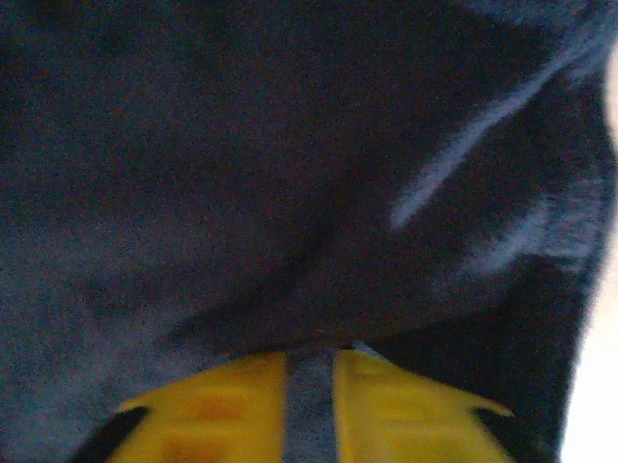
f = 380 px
1. I'd like the distance from the camera to point x=314, y=449. (in inches) Reply in plain English.
Looks like 4.1 in.
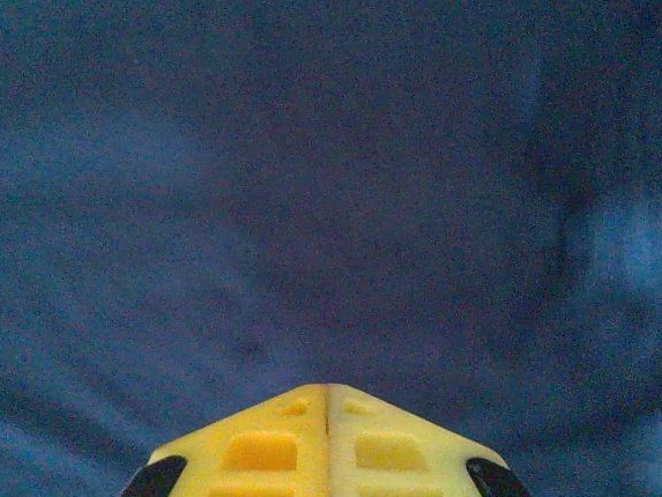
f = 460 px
2. I'd like the distance from the camera to point x=52, y=298. (in inches) Reply in plain English.
Looks like 8.7 in.
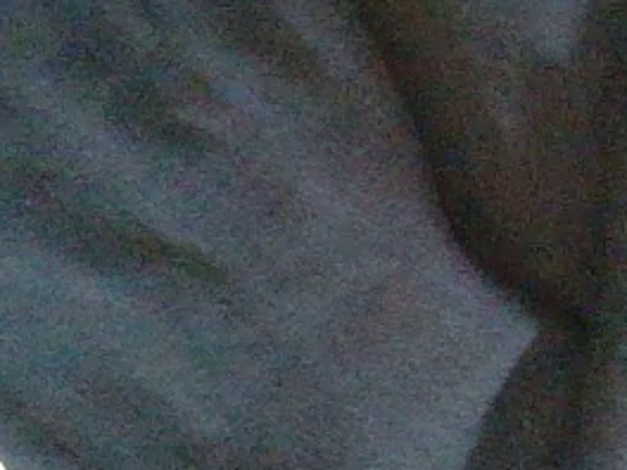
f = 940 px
3. I'd like the distance from the camera to point x=34, y=390. (in inches) Reply in plain English.
Looks like 8.6 in.
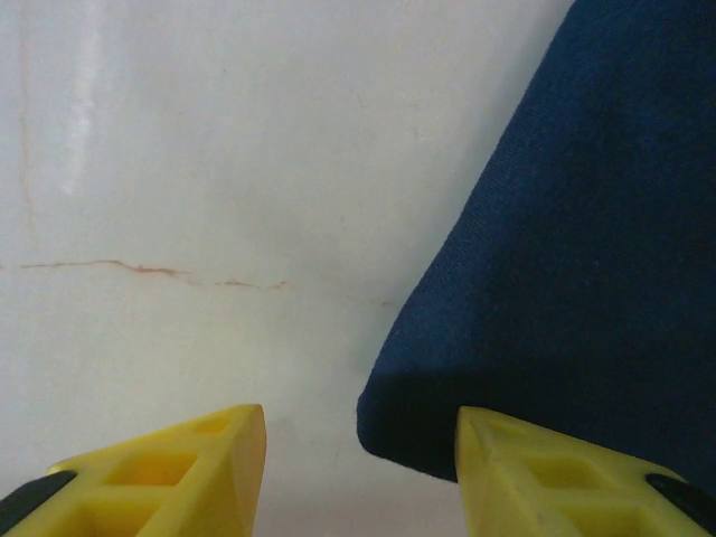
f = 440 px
4. I'd like the distance from the camera to point x=668, y=110. (in inches) Reply in plain English.
Looks like 3.1 in.
